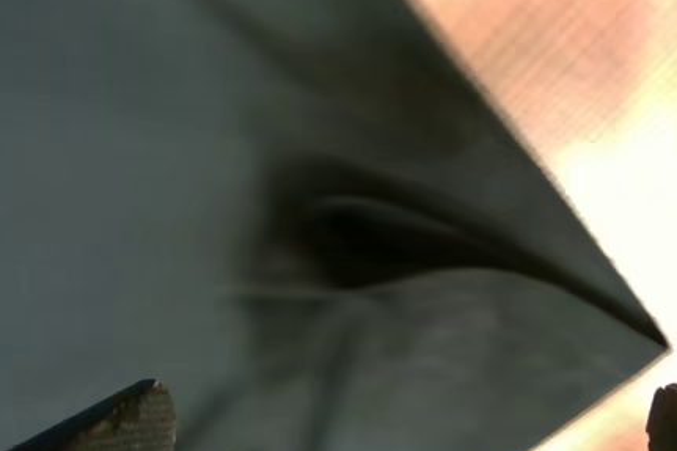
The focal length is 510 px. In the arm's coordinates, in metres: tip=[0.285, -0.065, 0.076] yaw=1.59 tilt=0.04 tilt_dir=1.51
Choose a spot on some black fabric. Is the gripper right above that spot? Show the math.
Black fabric: pixel (206, 132)
Going straight down, the gripper lands at: (401, 220)
Gap right in the image ≈ -0.060 m
Gap up in the image ≈ 0.031 m
Image right, in the arm's axes = (cos(yaw), sin(yaw)) = (cos(1.59), sin(1.59)) = (-0.019, 1.000)
Image up, in the arm's axes = (-sin(yaw), cos(yaw)) = (-1.000, -0.019)
Move = gap right × image right + gap up × image up = -0.060 × (-0.019, 1.000) + 0.031 × (-1.000, -0.019) = (-0.030, -0.061) m
New position = tip + move = (0.285, -0.065) + (-0.030, -0.061) = (0.255, -0.126) m
Distance to move = √((-0.030)² + (-0.061)²) = 0.068 m
Lined up (within 0.02 m)? 0.068 ≥ 0.02, so no
